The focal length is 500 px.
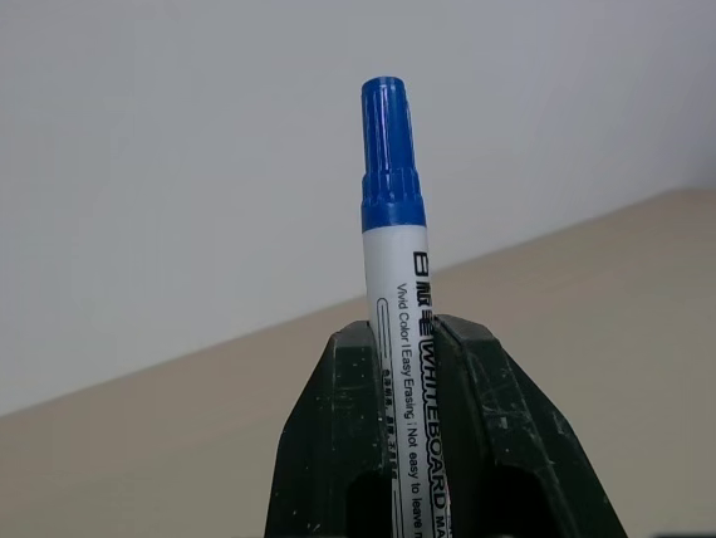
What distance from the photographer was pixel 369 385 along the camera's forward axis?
7.2cm

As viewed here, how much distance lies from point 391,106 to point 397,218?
0.023 meters

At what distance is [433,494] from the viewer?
88 mm

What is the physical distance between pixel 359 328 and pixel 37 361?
52.9cm

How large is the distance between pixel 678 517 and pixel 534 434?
26.3 centimetres

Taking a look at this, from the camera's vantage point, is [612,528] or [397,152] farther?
[397,152]

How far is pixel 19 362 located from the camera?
0.492 m

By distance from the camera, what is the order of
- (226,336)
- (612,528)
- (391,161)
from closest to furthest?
1. (612,528)
2. (391,161)
3. (226,336)

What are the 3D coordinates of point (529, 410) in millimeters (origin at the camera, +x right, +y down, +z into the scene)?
(23, 19, 66)

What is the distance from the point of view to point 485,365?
74mm

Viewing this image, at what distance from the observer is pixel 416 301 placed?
9.4 centimetres

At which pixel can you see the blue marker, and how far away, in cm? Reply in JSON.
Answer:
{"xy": [391, 304], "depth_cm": 9.4}

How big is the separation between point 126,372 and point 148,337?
0.166 ft

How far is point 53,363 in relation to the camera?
19.83 inches

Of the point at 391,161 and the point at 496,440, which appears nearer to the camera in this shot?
the point at 496,440

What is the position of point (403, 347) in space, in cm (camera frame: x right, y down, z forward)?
(0.8, 1.5, 9.2)

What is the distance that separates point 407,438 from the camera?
89 millimetres

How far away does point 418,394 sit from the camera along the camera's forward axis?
0.090 metres
